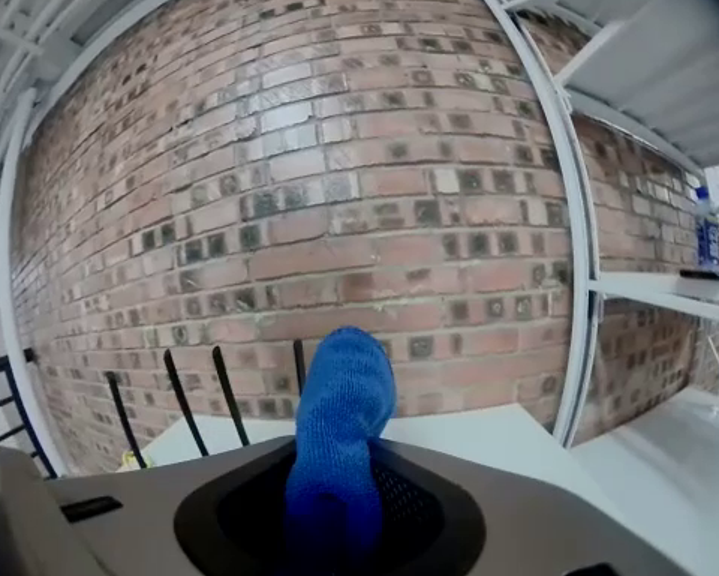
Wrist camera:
**Question:** For my depth test, please say which of the point at 235,480 and the point at 378,263 is the farther object.
**Answer:** the point at 378,263

**Question:** Let me know the depth of the point at 345,119.
**Answer:** ~0.410 meters

**Question:** In this picture, how far from the camera is the point at 238,371?
**Answer:** ~0.430 meters

**Question:** Give me the range from the camera to the point at 384,230.
**Answer:** ~0.415 meters

**Question:** What's the z-distance of the point at 137,227 from the camera?
**Answer:** ~0.429 meters

